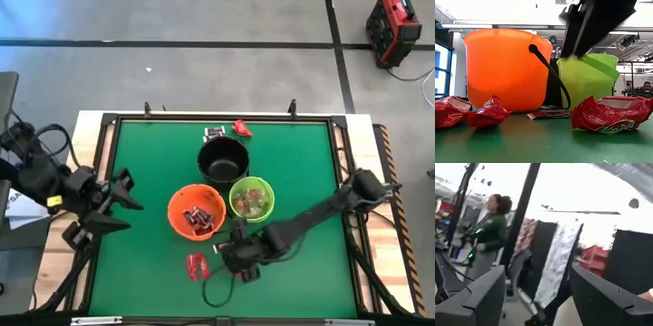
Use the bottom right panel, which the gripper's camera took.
### what depth is the person at (490, 225) at
[centimetres] Answer in JSON.
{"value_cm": 207}

### what depth is the point at (551, 306) at
[centimetres] Answer in JSON.
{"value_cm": 76}

### what depth is the point at (546, 241) at
[centimetres] Answer in JSON.
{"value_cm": 369}

### what depth is the point at (536, 236) at
[centimetres] Answer in JSON.
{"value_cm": 425}

### what depth is the point at (630, 231) at
[centimetres] Answer in JSON.
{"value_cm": 206}

